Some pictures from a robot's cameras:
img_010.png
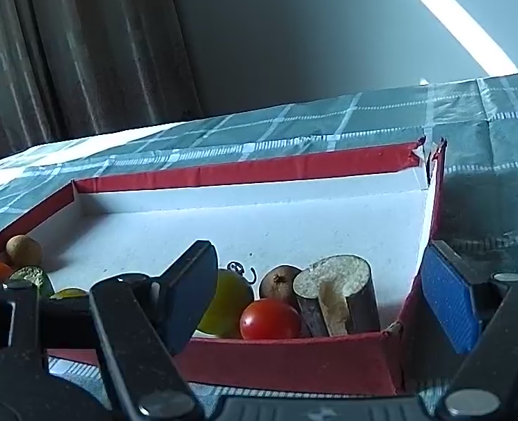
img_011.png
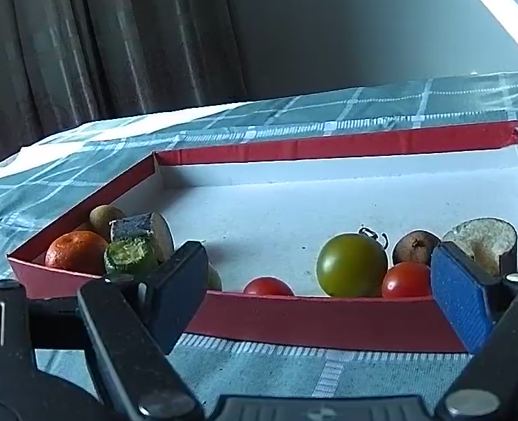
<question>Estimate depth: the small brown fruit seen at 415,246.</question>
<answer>Roughly 24.5 cm.</answer>
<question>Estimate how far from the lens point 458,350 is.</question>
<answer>Approximately 20.3 cm.</answer>
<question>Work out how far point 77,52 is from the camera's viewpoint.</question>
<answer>About 103.9 cm from the camera.</answer>
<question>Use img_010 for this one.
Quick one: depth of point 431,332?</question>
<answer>22.2 cm or so.</answer>
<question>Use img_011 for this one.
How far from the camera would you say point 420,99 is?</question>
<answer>About 54.8 cm.</answer>
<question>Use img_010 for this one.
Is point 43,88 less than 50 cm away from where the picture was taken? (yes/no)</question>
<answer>No.</answer>
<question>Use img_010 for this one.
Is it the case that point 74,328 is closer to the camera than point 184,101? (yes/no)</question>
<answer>Yes.</answer>
